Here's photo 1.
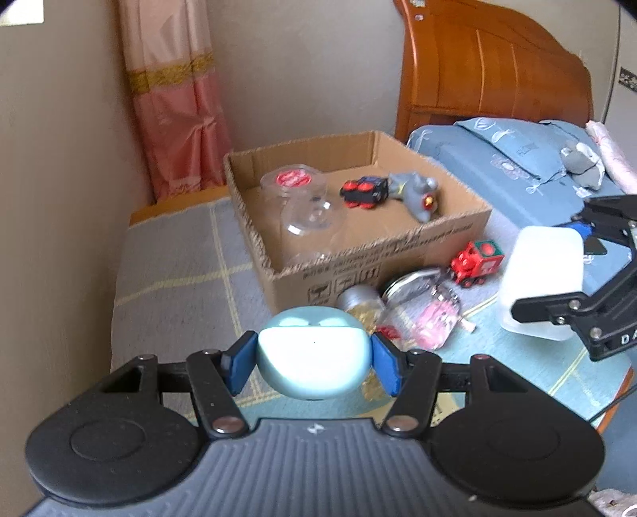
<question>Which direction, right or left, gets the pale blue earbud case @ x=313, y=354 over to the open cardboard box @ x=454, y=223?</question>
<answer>right</answer>
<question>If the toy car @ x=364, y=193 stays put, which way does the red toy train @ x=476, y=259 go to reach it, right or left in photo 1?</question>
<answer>left</answer>
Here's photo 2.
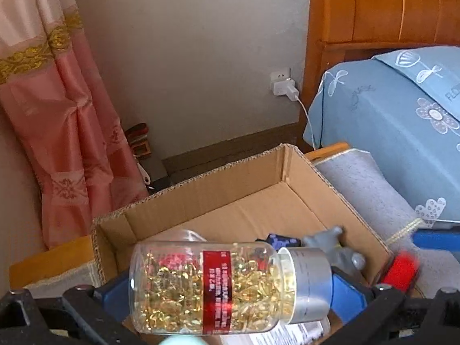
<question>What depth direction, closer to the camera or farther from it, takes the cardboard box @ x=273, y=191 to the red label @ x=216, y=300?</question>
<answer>closer</answer>
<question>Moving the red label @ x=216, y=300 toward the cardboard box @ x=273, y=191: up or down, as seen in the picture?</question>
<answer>up</answer>
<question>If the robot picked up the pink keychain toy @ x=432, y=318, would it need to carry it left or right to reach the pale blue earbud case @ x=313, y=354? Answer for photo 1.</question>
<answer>left</answer>
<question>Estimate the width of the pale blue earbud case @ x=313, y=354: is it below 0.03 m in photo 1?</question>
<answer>No.</answer>
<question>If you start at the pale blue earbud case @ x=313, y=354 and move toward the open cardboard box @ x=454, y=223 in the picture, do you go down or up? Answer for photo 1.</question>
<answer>up</answer>
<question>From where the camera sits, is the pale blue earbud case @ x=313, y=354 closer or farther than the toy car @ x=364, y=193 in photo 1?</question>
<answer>closer</answer>
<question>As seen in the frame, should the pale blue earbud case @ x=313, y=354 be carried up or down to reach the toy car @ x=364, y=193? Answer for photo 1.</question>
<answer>up</answer>
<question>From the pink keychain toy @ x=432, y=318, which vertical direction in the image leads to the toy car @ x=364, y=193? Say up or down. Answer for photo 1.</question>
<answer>up</answer>
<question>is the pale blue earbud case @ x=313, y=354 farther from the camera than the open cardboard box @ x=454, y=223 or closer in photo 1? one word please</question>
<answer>closer</answer>
